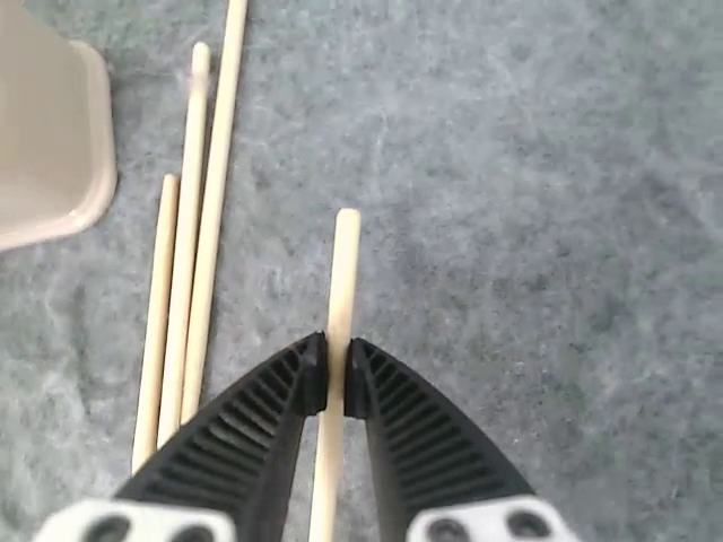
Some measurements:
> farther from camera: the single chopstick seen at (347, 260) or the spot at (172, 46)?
The spot at (172, 46).
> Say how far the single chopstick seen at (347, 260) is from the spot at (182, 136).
86 millimeters.
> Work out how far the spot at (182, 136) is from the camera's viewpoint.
177 millimeters.
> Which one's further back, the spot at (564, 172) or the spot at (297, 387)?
The spot at (564, 172).
